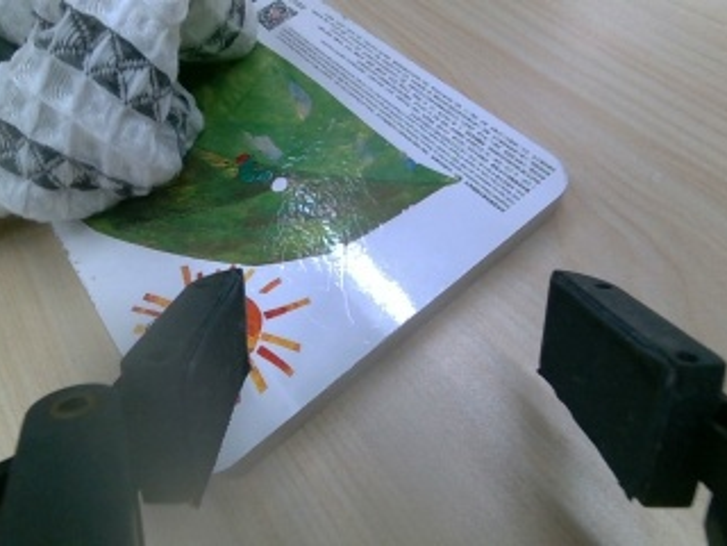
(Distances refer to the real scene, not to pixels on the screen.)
the spot at pixel <380, 444> / the spot at pixel <525, 424> distance: 3.5 centimetres
the spot at pixel <337, 258> z distance from camera: 13.4 centimetres
depth reading for the spot at pixel <180, 221>: 14.6 centimetres
closer one (the spot at pixel <648, 160>, the spot at pixel <619, 385>): the spot at pixel <619, 385>
the spot at pixel <525, 424> z-depth: 11.8 centimetres
